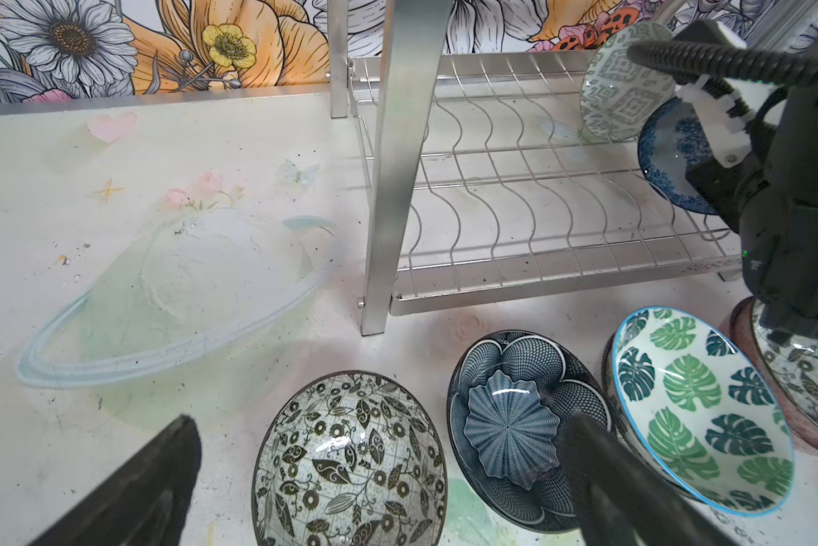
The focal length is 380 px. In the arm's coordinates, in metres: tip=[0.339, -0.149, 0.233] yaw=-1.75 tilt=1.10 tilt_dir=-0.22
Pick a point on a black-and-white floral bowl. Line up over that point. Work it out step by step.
Black-and-white floral bowl: at (348, 473)
Spot straight below the gripper: (358, 492)
Gap right in the image ≈ -0.007 m
Gap up in the image ≈ 0.011 m
Image right, in the arm's axes = (cos(yaw), sin(yaw)) = (cos(-1.75), sin(-1.75)) = (-0.178, -0.984)
Image up, in the arm's axes = (-sin(yaw), cos(yaw)) = (0.984, -0.178)
Move = gap right * image right + gap up * image up = -0.007 * (-0.178, -0.984) + 0.011 * (0.984, -0.178) = (0.012, 0.005) m
Target = tip + move = (0.339, -0.149) + (0.012, 0.005) = (0.351, -0.144) m
Length of the move = sqrt(0.012^2 + 0.005^2) = 0.013 m
Lined up before moving (within 0.02 m)? 0.013 < 0.02, so yes
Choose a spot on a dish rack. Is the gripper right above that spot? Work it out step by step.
Dish rack: at (529, 205)
Spot straight below the gripper: (358, 492)
Gap right in the image ≈ 0.186 m
Gap up in the image ≈ 0.248 m
Image right, in the arm's axes = (cos(yaw), sin(yaw)) = (cos(-1.75), sin(-1.75)) = (-0.178, -0.984)
Image up, in the arm's axes = (-sin(yaw), cos(yaw)) = (0.984, -0.178)
Move = gap right * image right + gap up * image up = 0.186 * (-0.178, -0.984) + 0.248 * (0.984, -0.178) = (0.211, -0.227) m
Target = tip + move = (0.339, -0.149) + (0.211, -0.227) = (0.550, -0.376) m
Length of the move = sqrt(0.211^2 + (-0.227)^2) = 0.310 m
Lined up (within 0.02 m)? 0.310 >= 0.02, so no
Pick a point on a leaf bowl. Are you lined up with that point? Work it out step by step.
Leaf bowl: at (697, 406)
Spot straight below the gripper: (358, 492)
Gap right in the image ≈ 0.263 m
Gap up in the image ≈ 0.048 m
Image right, in the arm's axes = (cos(yaw), sin(yaw)) = (cos(-1.75), sin(-1.75)) = (-0.178, -0.984)
Image up, in the arm's axes = (-sin(yaw), cos(yaw)) = (0.984, -0.178)
Move = gap right * image right + gap up * image up = 0.263 * (-0.178, -0.984) + 0.048 * (0.984, -0.178) = (0.000, -0.267) m
Target = tip + move = (0.339, -0.149) + (0.000, -0.267) = (0.339, -0.416) m
Length of the move = sqrt(0.000^2 + (-0.267)^2) = 0.267 m
Lined up (within 0.02 m)? 0.267 >= 0.02, so no
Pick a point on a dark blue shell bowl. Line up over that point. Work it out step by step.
Dark blue shell bowl: at (516, 426)
Spot straight below the gripper: (358, 492)
Gap right in the image ≈ 0.121 m
Gap up in the image ≈ 0.038 m
Image right, in the arm's axes = (cos(yaw), sin(yaw)) = (cos(-1.75), sin(-1.75)) = (-0.178, -0.984)
Image up, in the arm's axes = (-sin(yaw), cos(yaw)) = (0.984, -0.178)
Move = gap right * image right + gap up * image up = 0.121 * (-0.178, -0.984) + 0.038 * (0.984, -0.178) = (0.016, -0.126) m
Target = tip + move = (0.339, -0.149) + (0.016, -0.126) = (0.355, -0.275) m
Length of the move = sqrt(0.016^2 + (-0.126)^2) = 0.127 m
Lined up before moving (within 0.02 m)? 0.127 >= 0.02, so no
